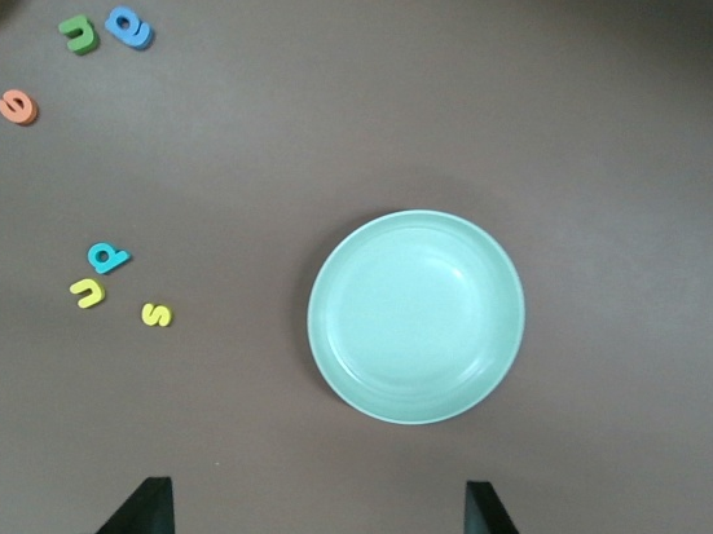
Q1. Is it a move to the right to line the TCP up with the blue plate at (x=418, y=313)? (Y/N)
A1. Y

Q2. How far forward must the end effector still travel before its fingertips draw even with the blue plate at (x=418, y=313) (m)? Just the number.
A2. 0.315

